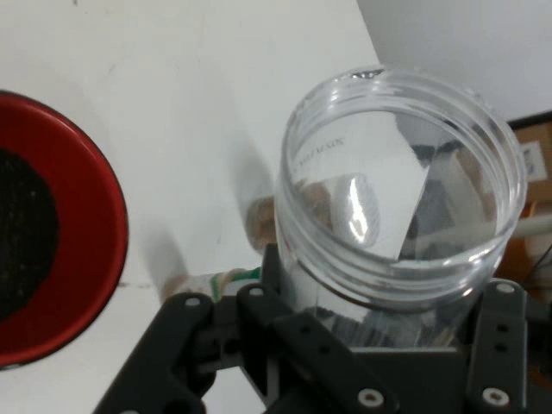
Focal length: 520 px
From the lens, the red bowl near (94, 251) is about 34.8 centimeters away.
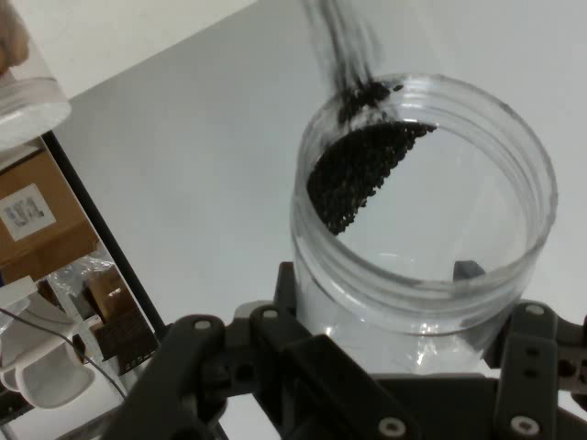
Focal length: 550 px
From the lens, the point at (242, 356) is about 14.0 centimeters away.
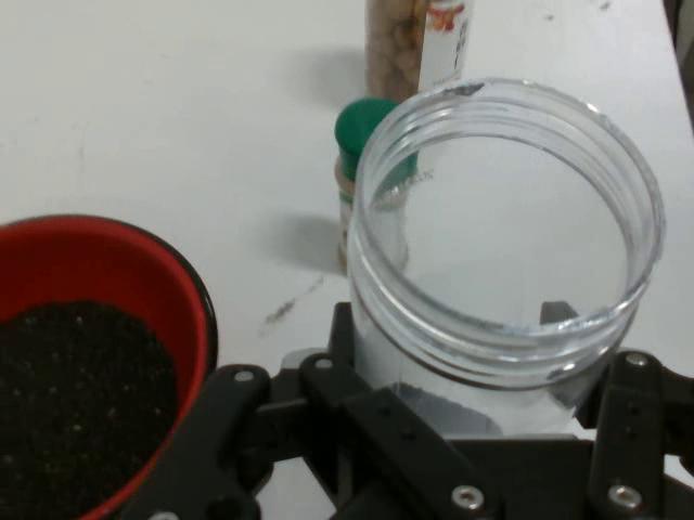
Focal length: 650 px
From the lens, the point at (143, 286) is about 31.9 centimeters away.
